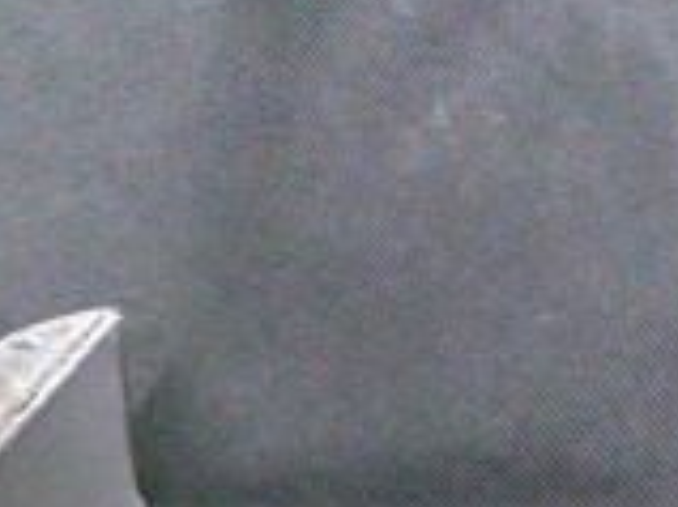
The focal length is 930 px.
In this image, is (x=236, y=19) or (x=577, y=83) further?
(x=236, y=19)

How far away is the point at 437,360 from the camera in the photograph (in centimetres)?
9.5

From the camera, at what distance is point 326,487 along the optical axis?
9.3 centimetres

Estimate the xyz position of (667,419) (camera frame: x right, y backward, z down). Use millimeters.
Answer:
(34, -92, 17)

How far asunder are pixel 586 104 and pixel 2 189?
0.065 m

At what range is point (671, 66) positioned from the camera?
0.337ft

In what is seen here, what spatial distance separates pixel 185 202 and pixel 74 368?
0.085 ft

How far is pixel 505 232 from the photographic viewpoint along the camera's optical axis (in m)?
0.098

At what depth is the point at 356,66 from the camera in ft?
0.358

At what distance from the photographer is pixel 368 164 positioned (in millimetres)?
102

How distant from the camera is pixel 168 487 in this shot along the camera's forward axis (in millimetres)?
93

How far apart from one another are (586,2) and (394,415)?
53mm

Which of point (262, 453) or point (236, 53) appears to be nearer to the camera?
point (262, 453)

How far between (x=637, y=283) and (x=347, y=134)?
0.035 meters

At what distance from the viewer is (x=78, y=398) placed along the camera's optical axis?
3.28 inches

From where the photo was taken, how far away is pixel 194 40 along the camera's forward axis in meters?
0.122

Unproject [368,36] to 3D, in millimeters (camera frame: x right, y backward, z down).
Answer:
(4, -114, -26)

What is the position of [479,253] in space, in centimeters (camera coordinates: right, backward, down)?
(1.5, -9.8, 0.0)
